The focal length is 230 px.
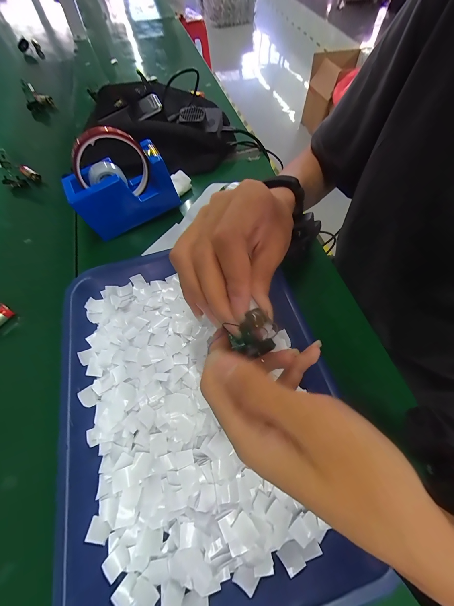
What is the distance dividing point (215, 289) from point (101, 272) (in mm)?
206

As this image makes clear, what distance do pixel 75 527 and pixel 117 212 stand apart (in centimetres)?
33.4

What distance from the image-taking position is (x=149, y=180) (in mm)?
319

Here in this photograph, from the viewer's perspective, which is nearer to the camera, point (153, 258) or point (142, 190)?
point (153, 258)

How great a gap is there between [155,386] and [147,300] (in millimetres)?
109

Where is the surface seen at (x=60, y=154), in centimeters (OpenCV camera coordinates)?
(-48.0, -42.6, 65.4)

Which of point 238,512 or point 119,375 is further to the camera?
point 119,375

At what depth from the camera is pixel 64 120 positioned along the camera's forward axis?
1.693 ft

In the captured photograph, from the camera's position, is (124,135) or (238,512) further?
(124,135)

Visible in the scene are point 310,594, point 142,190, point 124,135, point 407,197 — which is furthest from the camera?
point 142,190

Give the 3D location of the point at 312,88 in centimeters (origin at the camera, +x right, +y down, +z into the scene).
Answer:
(68.6, -171.6, 182.3)

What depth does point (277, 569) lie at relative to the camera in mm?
173

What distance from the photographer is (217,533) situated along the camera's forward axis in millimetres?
175

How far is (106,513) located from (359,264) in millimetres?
355

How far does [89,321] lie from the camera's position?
264 mm

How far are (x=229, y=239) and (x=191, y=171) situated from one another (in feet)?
1.156

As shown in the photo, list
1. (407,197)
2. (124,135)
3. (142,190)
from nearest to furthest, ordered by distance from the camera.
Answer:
(407,197)
(124,135)
(142,190)

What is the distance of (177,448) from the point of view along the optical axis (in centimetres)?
20.3

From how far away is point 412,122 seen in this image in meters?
0.186

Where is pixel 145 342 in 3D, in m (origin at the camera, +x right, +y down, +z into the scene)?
(-0.091, 0.044, 0.253)

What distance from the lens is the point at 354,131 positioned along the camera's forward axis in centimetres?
25.5

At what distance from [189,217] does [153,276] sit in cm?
11.9

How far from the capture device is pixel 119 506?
0.629 ft
